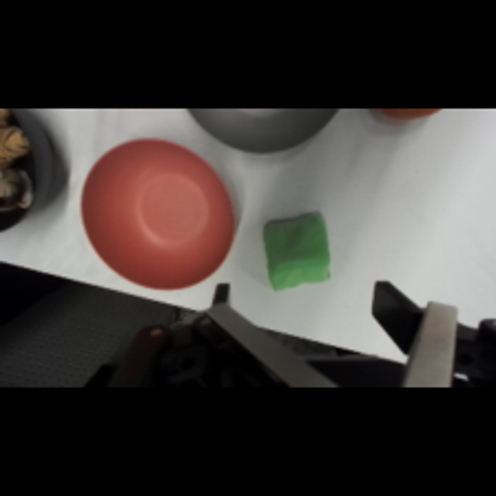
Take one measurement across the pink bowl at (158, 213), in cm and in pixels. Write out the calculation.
Physical size ~ 17.3 cm
Edges: (87, 179), (227, 249)
Apparent size = sqrt((227 - 87)**2 + (249 - 179)**2) = 157 px
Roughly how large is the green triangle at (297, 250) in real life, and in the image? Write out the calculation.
Physical size ~ 8.6 cm
Edges: (291, 217), (303, 283)
Apparent size = sqrt((303 - 291)**2 + (283 - 217)**2) = 67 px
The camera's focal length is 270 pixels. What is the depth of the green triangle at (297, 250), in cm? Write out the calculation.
Distance = focal length * physical size / apparent size = 270 * 8.6 / 67 = 34.7 cm
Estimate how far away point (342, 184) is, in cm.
34.1
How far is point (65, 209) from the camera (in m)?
0.364
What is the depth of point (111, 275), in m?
0.395
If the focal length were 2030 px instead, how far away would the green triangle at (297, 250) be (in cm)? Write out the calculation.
Distance = focal length * physical size / apparent size = 2030 * 8.6 / 67 = 260.6 cm
